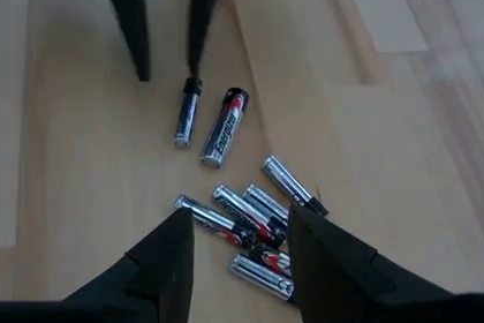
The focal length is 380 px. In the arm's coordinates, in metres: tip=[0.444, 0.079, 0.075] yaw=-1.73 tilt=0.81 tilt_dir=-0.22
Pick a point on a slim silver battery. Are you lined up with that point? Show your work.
Slim silver battery: at (186, 114)
Going straight down, the gripper lands at: (206, 269)
Gap right in the image ≈ -0.011 m
Gap up in the image ≈ 0.083 m
Image right, in the arm's axes = (cos(yaw), sin(yaw)) = (cos(-1.73), sin(-1.73)) = (-0.159, -0.987)
Image up, in the arm's axes = (-sin(yaw), cos(yaw)) = (0.987, -0.159)
Move = gap right * image right + gap up * image up = -0.011 * (-0.159, -0.987) + 0.083 * (0.987, -0.159) = (0.084, -0.002) m
Target = tip + move = (0.444, 0.079) + (0.084, -0.002) = (0.528, 0.077) m
Distance to move = sqrt(0.084^2 + (-0.002)^2) = 0.084 m
Lined up (within 0.02 m)? 0.084 >= 0.02, so no
